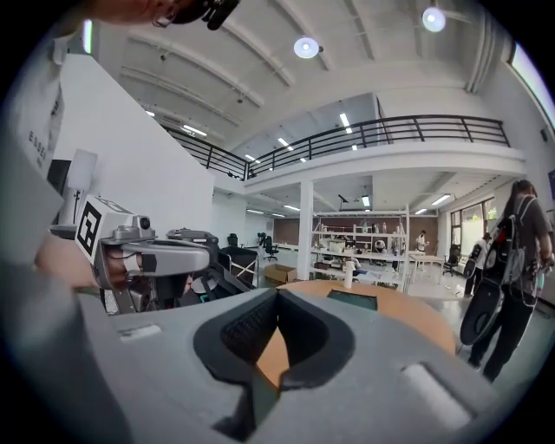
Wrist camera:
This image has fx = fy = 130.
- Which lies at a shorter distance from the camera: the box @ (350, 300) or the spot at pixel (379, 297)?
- the box @ (350, 300)
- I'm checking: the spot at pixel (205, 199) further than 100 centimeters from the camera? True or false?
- true
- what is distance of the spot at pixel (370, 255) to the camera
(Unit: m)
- around 2.20 meters
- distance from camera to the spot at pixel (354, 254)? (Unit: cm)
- around 231 centimeters
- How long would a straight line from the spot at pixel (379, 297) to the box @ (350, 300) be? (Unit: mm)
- around 351 millimeters
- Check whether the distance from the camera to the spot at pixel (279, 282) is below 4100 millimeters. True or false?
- true
